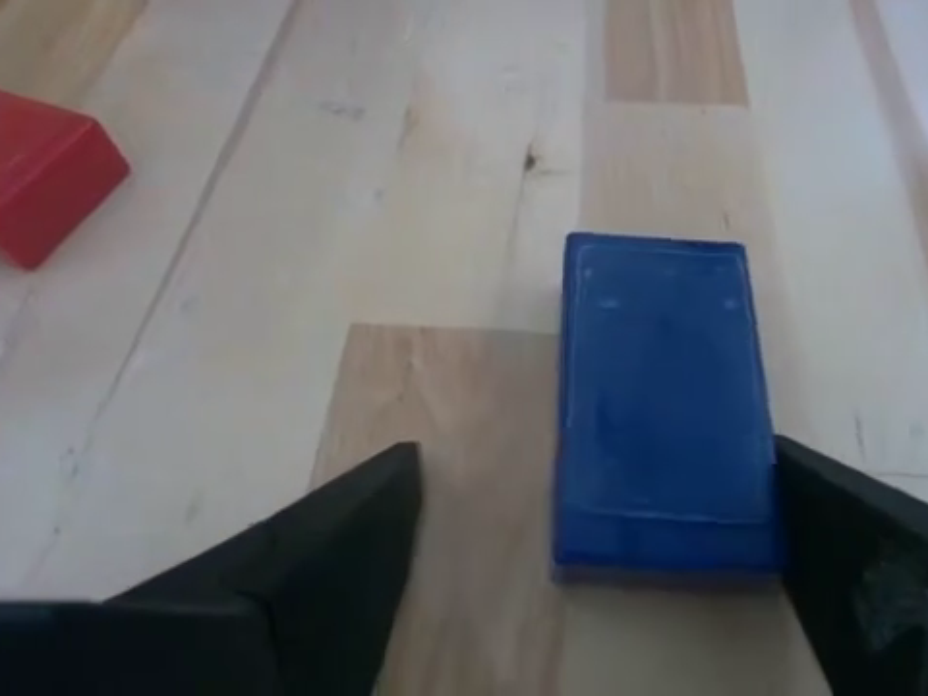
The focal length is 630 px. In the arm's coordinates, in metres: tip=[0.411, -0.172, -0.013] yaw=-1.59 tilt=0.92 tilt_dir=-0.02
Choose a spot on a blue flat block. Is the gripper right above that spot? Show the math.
Blue flat block: pixel (664, 395)
Going straight down, the gripper lands at: (594, 463)
Error right in the image ≈ 0.009 m
Error up in the image ≈ 0.002 m
Image right, in the arm's axes = (cos(yaw), sin(yaw)) = (cos(-1.59), sin(-1.59)) = (-0.019, -1.000)
Image up, in the arm's axes = (-sin(yaw), cos(yaw)) = (1.000, -0.019)
Move = error right · image right + error up · image up = 0.009 · (-0.019, -1.000) + 0.002 · (1.000, -0.019) = (0.002, -0.009) m
Goal = tip + move = (0.411, -0.172) + (0.002, -0.009) = (0.413, -0.181) m
Length of the move = √(0.002² + (-0.009)²) = 0.009 m
Lined up (within 0.02 m)? 0.009 < 0.02, so yes
